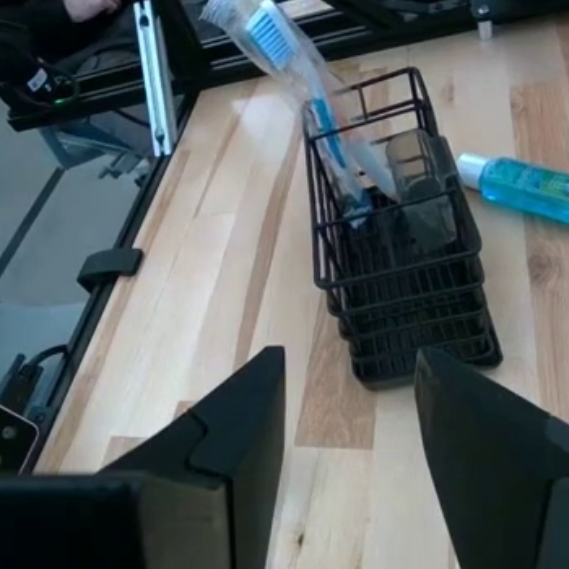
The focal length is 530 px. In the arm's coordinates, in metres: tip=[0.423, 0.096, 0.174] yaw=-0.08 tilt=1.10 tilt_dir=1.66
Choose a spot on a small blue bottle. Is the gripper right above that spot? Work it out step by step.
Small blue bottle: at (551, 194)
Going straight down, the gripper lands at: (454, 567)
Error right in the image ≈ 0.100 m
Error up in the image ≈ 0.197 m
Image right, in the arm's axes = (cos(yaw), sin(yaw)) = (cos(-0.08), sin(-0.08)) = (0.997, -0.080)
Image up, in the arm's axes = (-sin(yaw), cos(yaw)) = (0.080, 0.997)
Move = error right × image right + error up × image up = 0.100 × (0.997, -0.080) + 0.197 × (0.080, 0.997) = (0.115, 0.188) m
Goal = tip + move = (0.423, 0.096) + (0.115, 0.188) = (0.538, 0.284) m
Distance to move = √(0.115² + 0.188²) = 0.220 m
Lined up (within 0.02 m)? 0.220 ≥ 0.02, so no
